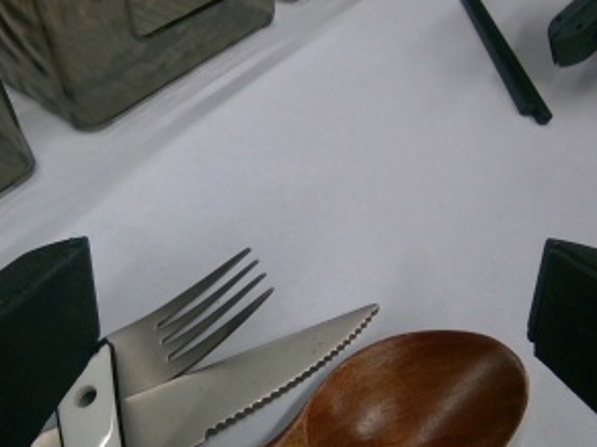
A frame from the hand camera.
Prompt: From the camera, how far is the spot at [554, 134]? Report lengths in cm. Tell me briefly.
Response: The depth at the spot at [554, 134] is 23.9 centimeters.

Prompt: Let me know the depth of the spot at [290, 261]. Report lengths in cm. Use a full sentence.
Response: The photo places the spot at [290, 261] at a depth of 16.6 centimeters.

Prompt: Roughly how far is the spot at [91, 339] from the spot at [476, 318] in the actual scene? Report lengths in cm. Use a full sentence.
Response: Going straight from the spot at [91, 339] to the spot at [476, 318] covers 13.0 centimeters.

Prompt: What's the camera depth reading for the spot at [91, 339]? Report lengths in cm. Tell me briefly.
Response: The depth of the spot at [91, 339] is 8.5 centimeters.

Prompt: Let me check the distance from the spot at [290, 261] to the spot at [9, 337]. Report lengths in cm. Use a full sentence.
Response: The spot at [290, 261] and the spot at [9, 337] are 11.3 centimeters apart.

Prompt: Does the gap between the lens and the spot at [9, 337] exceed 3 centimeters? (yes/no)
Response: yes

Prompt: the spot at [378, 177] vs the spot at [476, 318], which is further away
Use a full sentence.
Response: Of the spot at [378, 177] and the spot at [476, 318], the one sitting further away is the spot at [378, 177].

